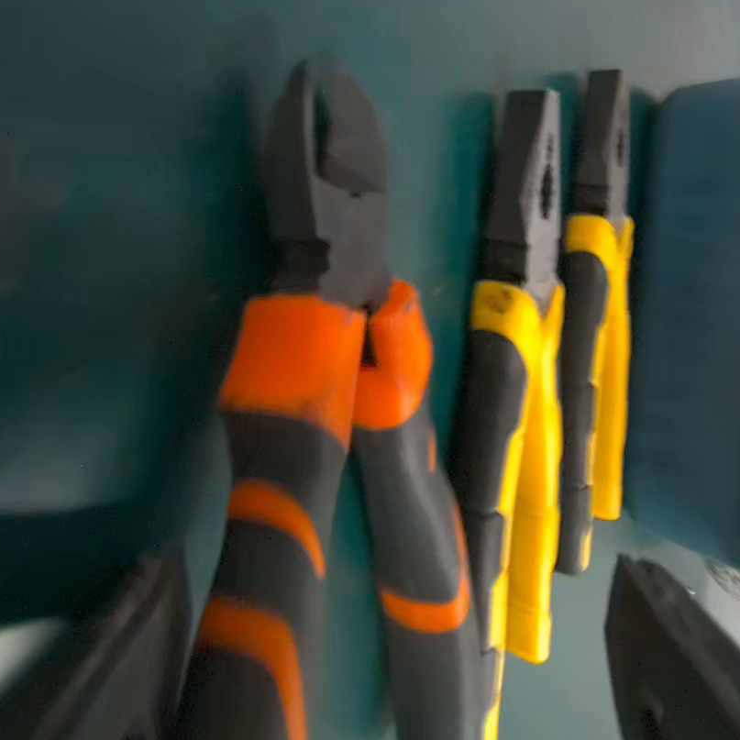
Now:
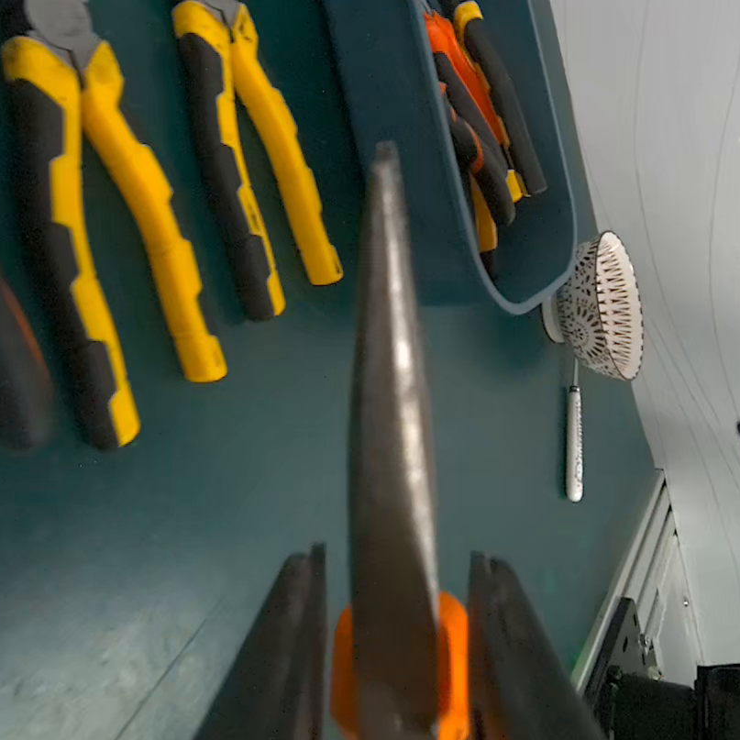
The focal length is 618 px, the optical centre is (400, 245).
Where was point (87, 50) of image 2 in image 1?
[549, 298]
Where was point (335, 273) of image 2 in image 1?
[615, 512]
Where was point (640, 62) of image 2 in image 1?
out of view
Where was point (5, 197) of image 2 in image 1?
[444, 454]
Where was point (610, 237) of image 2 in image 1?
out of view
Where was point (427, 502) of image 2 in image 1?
moved
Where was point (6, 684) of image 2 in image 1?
out of view
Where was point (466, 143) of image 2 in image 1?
hidden
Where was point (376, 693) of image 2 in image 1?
on the gripper
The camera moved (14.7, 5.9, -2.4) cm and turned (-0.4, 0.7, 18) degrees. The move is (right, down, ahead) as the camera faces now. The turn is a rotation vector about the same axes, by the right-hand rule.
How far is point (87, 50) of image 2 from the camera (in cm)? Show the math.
Match in image 1: (549, 298)
Lens distortion: small, but non-square pixels can throw off triangulation
Estimated depth ≈ 20.4 cm
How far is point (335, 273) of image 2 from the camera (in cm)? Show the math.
Match in image 1: (615, 512)
Lens distortion: small, but non-square pixels can throw off triangulation
Estimated depth ≈ 29.0 cm
